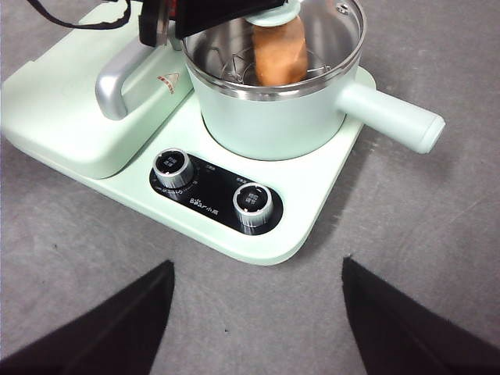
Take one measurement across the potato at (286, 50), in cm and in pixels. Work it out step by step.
Actual size ≈ 4.5 cm
Edges: (254, 54), (306, 49)
Apparent size = √((306 - 254)² + (54 - 49)²) = 52 px
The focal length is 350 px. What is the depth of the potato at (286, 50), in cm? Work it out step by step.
Depth = focal length · actual size / apparent size = 350 · 4.5 / 52 = 30.3 cm
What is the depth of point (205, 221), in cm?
30.9
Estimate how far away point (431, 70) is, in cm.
46.8
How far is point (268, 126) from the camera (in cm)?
29.7
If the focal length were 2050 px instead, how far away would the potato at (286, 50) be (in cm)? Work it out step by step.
Depth = focal length · actual size / apparent size = 2050 · 4.5 / 52 = 177.4 cm
